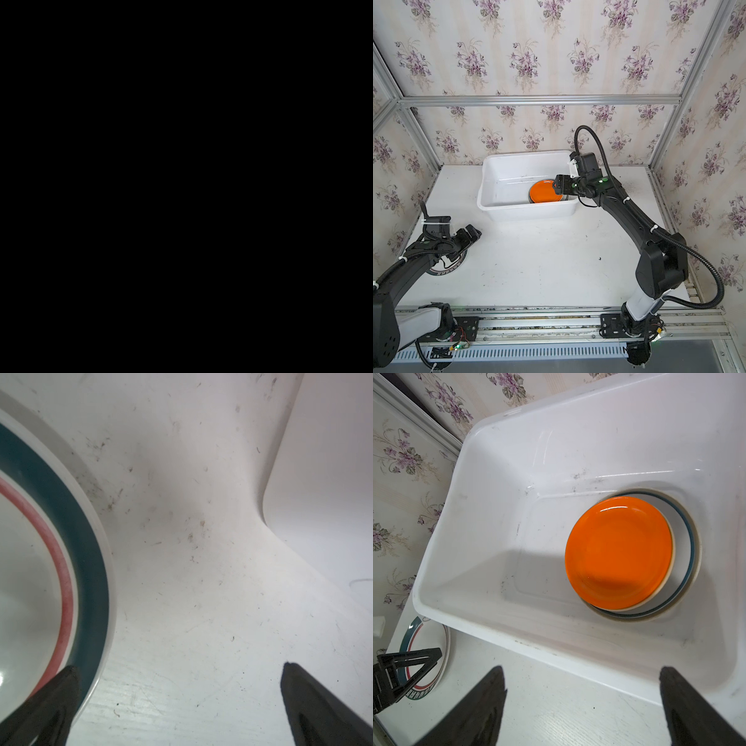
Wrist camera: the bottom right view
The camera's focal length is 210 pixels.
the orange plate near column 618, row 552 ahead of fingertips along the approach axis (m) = 0.206
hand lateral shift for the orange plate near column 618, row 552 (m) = 0.055 right
